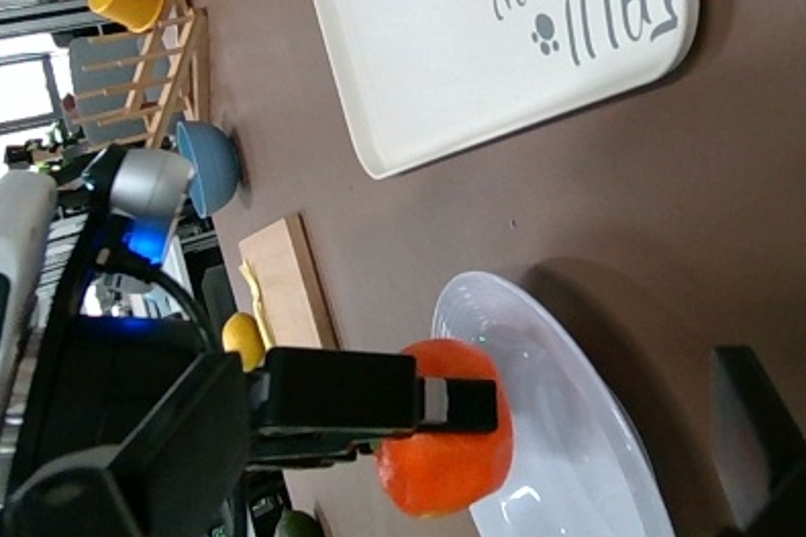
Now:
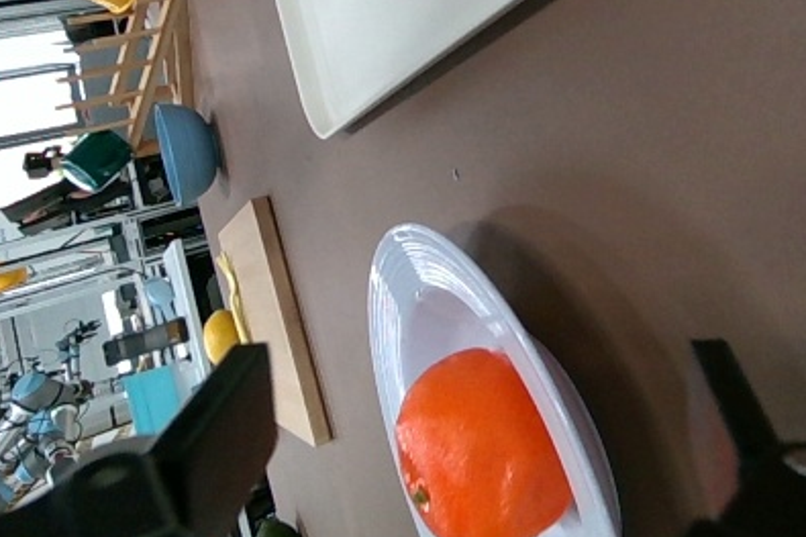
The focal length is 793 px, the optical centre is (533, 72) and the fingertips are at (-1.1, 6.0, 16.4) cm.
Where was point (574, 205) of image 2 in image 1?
[626, 263]
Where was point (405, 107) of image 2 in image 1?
[461, 160]
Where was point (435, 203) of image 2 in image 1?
[490, 245]
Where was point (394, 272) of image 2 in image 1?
[458, 314]
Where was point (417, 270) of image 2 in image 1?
[481, 312]
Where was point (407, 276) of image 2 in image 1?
[470, 317]
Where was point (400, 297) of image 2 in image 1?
[462, 334]
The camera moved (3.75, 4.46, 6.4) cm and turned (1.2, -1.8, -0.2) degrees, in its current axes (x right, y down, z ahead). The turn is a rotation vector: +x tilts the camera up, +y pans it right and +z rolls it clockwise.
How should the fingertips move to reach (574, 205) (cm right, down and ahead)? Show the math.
Match in image 1: (626, 263)
Lens distortion: small
Corrected for the turn = (626, 263) rotated by (-1.2, 1.8, 0.2) degrees = (651, 282)
Disparity in x = 651 - 574 = 77 px
Pixels from centre = 651 - 533 = 118 px
Depth = (focal length × move right - pixels from centre × move ahead) / disparity = (793 × 3.75 - 118 × 6.4) / 77 = (2973.75 - 755.2) / 77 = 2218.55 / 77 = 28.8 cm
Right of the camera = (x - centre x) × depth / focal length = (574 - 533) × 28.8 / 793 = 1.5 cm
Down from the camera = (y - centre y) × depth / focal length = (205 - 72) × 28.8 / 793 = 4.8 cm
From the fingertips = (right, down, depth) - fingertips = (1.5, 4.8, 28.8) - (-1.1, 6.0, 16.4) = (2.6, -1.2, 12.4) cm
If I closed now, would that point be between the fingertips? no
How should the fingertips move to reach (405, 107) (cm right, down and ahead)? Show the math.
Match in image 1: (461, 160)
Lens distortion: small
Corrected for the turn = (461, 160) rotated by (-1.2, 1.8, 0.2) degrees = (486, 176)
Disparity in x = 486 - 405 = 81 px
Pixels from centre = 486 - 533 = -47 px
Depth = (focal length × move right - pixels from centre × move ahead) / disparity = (793 × 3.75 - (-47) × 6.4) / 81 = (2973.75 - (-300.8)) / 81 = 3274.55 / 81 = 40.4 cm
Right of the camera = (x - centre x) × depth / focal length = (405 - 533) × 40.4 / 793 = -6.5 cm
Down from the camera = (y - centre y) × depth / focal length = (107 - 72) × 40.4 / 793 = 1.8 cm
From the fingertips = (right, down, depth) - fingertips = (-6.5, 1.8, 40.4) - (-1.1, 6.0, 16.4) = (-5.4, -4.2, 24.0) cm
If I closed now, would that point be between the fingertips? no
